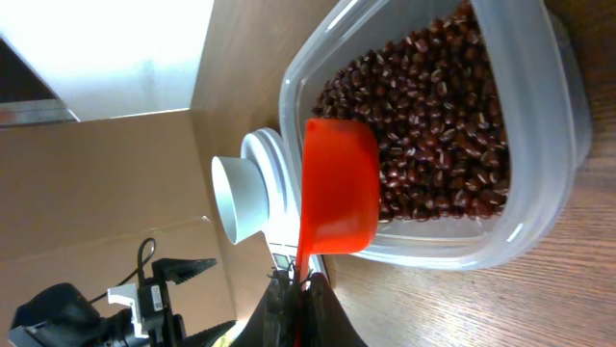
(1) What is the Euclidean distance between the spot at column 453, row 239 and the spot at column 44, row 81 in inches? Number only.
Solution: 39.1
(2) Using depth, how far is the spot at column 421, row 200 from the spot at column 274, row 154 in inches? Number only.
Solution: 9.8
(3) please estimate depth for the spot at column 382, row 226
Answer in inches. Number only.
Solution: 6.7
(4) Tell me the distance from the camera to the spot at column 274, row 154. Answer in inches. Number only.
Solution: 15.0
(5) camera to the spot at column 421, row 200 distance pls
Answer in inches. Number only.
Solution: 6.1
